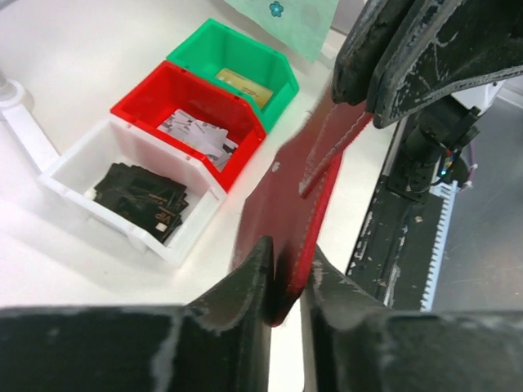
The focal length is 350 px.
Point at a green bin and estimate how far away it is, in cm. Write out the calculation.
Location: (219, 48)
Edge pixels: (193, 33), (288, 103)
Apparent span = √((288 − 193)² + (103 − 33)²) = 118 px
Real span ≈ 18.5 cm
Distance = focal length × real span / apparent span = 350 × 18.5 / 118 = 54.9 cm
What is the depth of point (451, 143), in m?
0.51
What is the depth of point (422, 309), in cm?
49.4
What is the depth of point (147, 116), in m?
0.53
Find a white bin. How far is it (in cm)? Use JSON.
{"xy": [115, 142], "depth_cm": 48.2}
